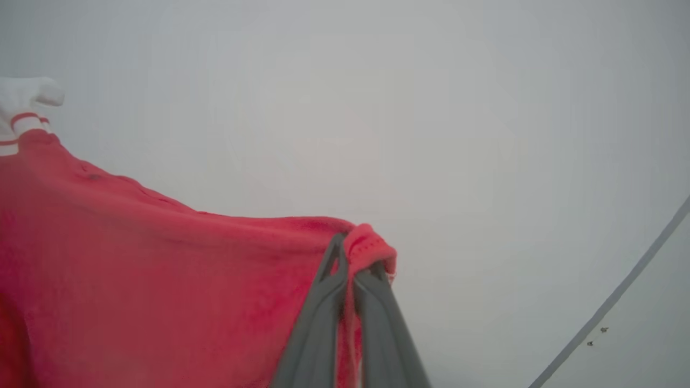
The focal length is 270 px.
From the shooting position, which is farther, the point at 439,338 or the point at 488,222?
the point at 439,338

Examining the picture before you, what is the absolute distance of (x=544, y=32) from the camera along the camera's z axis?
0.399m

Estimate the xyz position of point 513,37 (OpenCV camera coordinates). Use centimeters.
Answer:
(26.5, -24.4, 40.9)

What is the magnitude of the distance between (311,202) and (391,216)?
0.138m

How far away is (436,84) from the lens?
43.7cm

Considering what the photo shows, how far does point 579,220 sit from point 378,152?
0.311m

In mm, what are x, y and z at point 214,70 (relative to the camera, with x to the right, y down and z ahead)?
(-244, -229, 495)

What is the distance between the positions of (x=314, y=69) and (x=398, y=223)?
305 mm

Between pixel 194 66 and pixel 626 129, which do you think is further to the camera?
pixel 194 66

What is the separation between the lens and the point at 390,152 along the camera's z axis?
1.296 feet

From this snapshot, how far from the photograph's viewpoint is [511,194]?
0.379 metres

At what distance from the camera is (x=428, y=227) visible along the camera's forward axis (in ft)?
1.385

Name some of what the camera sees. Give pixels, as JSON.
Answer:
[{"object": "garment", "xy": [161, 281]}]

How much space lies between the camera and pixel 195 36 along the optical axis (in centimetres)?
50.6

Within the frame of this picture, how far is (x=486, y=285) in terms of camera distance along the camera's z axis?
432 mm

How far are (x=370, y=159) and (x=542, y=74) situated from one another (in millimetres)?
297

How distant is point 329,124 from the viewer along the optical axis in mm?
441
